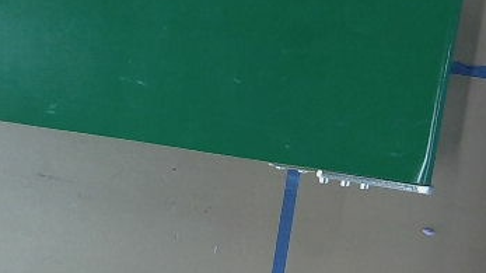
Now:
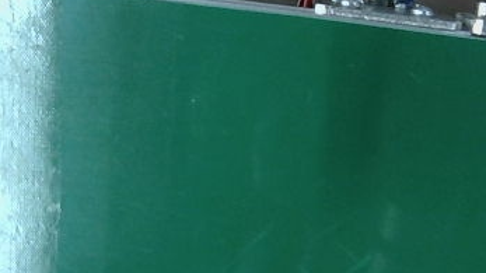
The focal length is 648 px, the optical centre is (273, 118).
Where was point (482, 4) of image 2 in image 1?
out of view
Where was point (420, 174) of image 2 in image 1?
[331, 20]
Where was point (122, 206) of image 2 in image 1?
[172, 34]
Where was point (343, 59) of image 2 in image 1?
out of view
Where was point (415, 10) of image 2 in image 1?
out of view
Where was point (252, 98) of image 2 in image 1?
out of view
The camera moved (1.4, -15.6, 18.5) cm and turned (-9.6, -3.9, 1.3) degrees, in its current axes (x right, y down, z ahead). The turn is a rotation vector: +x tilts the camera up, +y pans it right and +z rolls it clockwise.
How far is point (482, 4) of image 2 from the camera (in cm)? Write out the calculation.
In image 1: out of view, so can't triangulate
Estimated depth ≈ 22.0 cm
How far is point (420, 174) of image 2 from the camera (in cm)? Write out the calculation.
In image 1: (331, 20)
Lens distortion: small
With the camera's turn undone = (331, 20) rotated by (9.6, 3.9, -1.3) degrees = (376, -98)
Shift in y = -98 - 174 = -272 px
Pixels from centre = -98 - 118 = -216 px
Depth = (focal length × move down - pixels from centre × move ahead) / shift = (648 × (-15.6) - (-216) × 18.5) / (-272) = (-10108.8 - (-3996)) / (-272) = -6112.8 / (-272) = 22.5 cm
